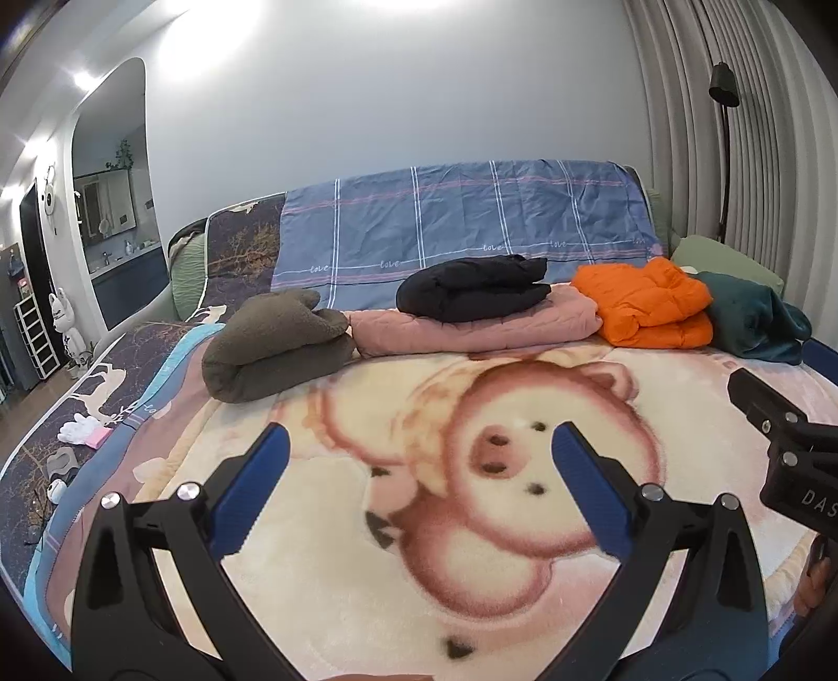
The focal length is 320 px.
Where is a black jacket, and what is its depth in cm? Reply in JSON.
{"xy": [472, 288], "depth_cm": 50.7}
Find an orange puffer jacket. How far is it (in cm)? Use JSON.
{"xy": [650, 304], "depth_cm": 41.8}
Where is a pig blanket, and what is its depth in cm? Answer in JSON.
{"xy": [367, 550], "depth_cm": 24.1}
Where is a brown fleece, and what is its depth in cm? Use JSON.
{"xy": [278, 346], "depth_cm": 46.2}
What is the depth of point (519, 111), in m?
1.089
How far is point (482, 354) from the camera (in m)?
0.502
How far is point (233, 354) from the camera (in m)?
0.444
